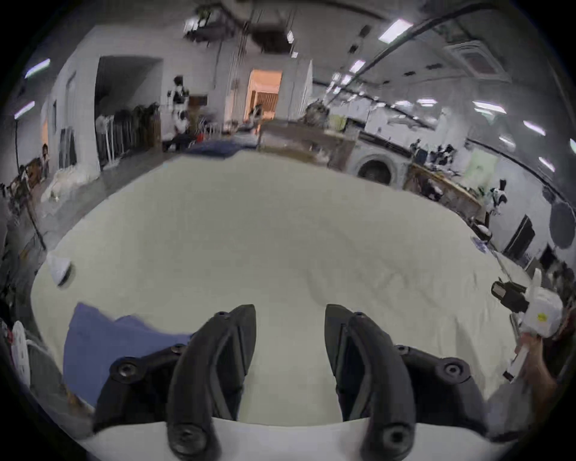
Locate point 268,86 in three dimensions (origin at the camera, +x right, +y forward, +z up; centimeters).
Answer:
(-69.5, 462.7, 511.2)

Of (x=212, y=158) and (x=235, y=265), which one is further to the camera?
(x=212, y=158)

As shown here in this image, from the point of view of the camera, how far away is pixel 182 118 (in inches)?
100.10

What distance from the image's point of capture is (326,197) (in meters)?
0.616

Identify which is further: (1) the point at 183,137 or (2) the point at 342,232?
(1) the point at 183,137

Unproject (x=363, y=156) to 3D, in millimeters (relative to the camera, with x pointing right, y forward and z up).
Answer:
(670, 1334, 663)

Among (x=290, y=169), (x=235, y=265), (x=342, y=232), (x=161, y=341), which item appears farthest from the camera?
(x=290, y=169)

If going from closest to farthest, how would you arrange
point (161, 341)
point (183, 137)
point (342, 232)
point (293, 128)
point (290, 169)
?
1. point (161, 341)
2. point (342, 232)
3. point (290, 169)
4. point (293, 128)
5. point (183, 137)

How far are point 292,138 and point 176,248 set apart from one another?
4.735 ft

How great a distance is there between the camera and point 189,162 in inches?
30.11

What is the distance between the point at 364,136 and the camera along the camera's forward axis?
4.048ft

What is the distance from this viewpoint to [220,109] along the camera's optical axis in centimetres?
449.6

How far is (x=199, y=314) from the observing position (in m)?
0.214

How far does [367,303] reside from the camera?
0.276 metres

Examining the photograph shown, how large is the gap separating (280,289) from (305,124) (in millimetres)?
1659

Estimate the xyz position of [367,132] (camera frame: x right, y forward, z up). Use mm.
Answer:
(686, 1222, 849)

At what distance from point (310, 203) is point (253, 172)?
33.4cm

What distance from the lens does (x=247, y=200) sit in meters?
0.509

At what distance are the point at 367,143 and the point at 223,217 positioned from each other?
55.08 inches

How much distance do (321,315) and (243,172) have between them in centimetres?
65.8

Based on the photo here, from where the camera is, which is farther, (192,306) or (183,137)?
(183,137)

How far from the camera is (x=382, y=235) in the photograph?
0.461m

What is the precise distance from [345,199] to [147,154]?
485.3 cm
